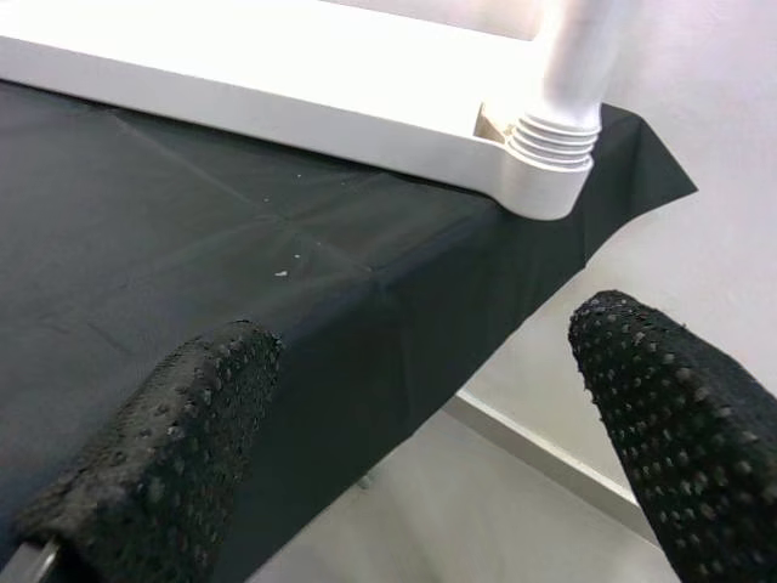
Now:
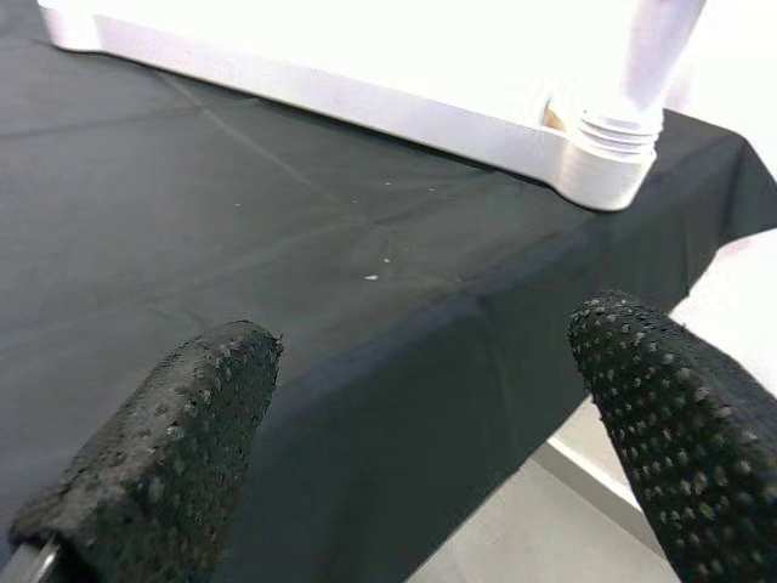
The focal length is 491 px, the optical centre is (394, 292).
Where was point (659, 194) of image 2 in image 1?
hidden
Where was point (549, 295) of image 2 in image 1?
[458, 278]
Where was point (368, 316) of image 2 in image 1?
[279, 310]
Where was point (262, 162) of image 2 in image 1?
[172, 166]
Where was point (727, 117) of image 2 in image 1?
[626, 102]
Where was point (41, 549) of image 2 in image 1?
on the gripper
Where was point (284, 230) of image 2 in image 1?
[195, 232]
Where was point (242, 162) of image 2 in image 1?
[151, 167]
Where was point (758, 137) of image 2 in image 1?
[653, 120]
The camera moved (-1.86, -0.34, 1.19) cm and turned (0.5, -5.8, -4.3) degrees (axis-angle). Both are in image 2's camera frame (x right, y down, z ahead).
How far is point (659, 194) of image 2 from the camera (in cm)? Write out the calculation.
Same point in image 1: hidden, so can't triangulate
Depth by eye ≈ 35.4 cm
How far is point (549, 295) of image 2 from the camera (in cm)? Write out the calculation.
Same point in image 1: (458, 278)
Lens distortion: small
Without the rotation = (458, 278) rotated by (-0.5, 5.8, 4.3) degrees = (510, 289)
Parallax in x = 510 − 549 = -39 px
Pixels from centre = 510 − 394 = 116 px
Depth = (focal length × move right − pixels from centre × move ahead) ÷ parallax = (491 × (-1.86) − 116 × 1.19) ÷ (-39) = (-913.26 − 138.04) ÷ (-39) = -1051.3 ÷ (-39) = 27.0 cm
